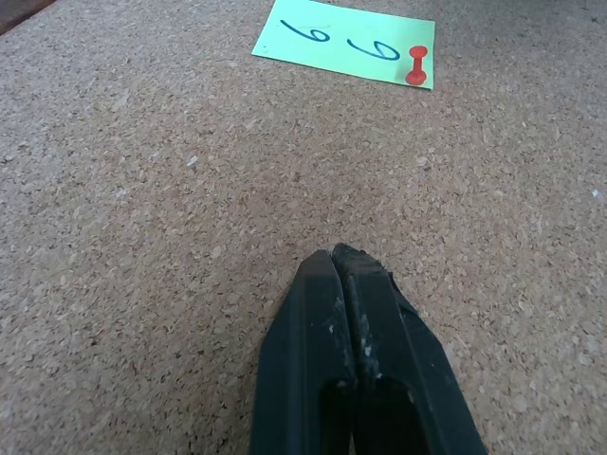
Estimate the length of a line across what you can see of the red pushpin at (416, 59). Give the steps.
True span ≈ 1.5 cm
Endpoints: (416, 85), (417, 46)
Span in the image = √((417 - 416)² + (85 - 46)²) = 39 px
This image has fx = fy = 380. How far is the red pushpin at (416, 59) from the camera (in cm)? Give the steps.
Depth = focal length · true span / span in the image = 380 · 1.5 / 39 = 14.6 cm
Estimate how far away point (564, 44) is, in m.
0.173
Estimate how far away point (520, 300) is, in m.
0.103
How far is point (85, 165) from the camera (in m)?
0.122
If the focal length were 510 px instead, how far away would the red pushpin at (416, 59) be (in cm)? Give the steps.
Depth = focal length · true span / span in the image = 510 · 1.5 / 39 = 19.6 cm
